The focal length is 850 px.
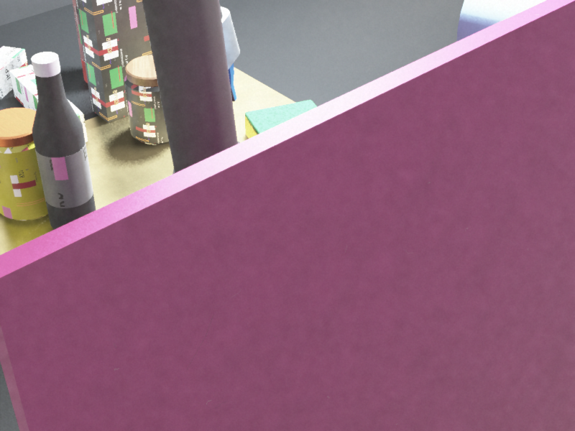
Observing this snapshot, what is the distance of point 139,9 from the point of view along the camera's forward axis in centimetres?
123.7

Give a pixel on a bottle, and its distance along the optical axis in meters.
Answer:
[60,146], 1.001 meters

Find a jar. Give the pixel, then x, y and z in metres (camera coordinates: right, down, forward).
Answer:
(19,167), at (-0.330, -0.059, 1.044)

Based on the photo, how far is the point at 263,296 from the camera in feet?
2.359

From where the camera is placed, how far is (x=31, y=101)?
4.228 feet

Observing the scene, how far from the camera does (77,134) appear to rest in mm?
1009

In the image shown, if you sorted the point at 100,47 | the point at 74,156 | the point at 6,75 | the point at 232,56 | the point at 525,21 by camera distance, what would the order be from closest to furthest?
1. the point at 525,21
2. the point at 74,156
3. the point at 232,56
4. the point at 100,47
5. the point at 6,75

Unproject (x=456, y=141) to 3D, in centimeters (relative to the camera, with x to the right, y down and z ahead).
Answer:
(16.6, -7.2, 83.0)

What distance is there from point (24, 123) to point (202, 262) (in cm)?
50.4

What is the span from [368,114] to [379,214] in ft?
0.397

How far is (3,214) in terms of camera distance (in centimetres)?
109.6

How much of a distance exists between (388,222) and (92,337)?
0.326m

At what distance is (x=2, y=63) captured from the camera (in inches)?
53.46

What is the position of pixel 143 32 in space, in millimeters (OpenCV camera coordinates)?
(-215, -273, 1261)

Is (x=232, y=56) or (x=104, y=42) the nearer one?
(x=232, y=56)

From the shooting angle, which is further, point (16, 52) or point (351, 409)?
point (16, 52)

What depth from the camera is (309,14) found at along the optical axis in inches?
64.36

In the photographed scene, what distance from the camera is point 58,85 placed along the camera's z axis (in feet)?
3.202

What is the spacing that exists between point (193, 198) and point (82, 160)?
18.50 inches
